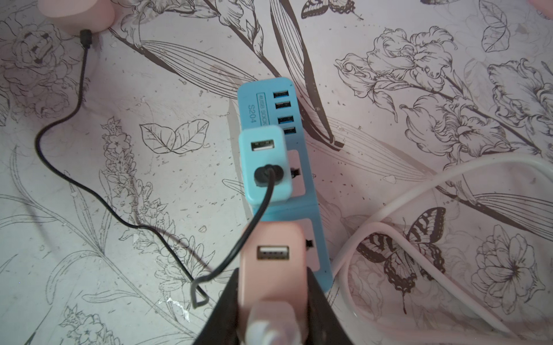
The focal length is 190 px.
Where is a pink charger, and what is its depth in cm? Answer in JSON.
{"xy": [272, 253], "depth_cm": 7.3}
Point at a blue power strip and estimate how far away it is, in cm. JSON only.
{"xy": [263, 93], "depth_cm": 16.1}
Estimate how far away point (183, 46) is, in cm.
20.5
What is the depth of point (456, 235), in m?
0.169
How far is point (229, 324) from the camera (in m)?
0.065
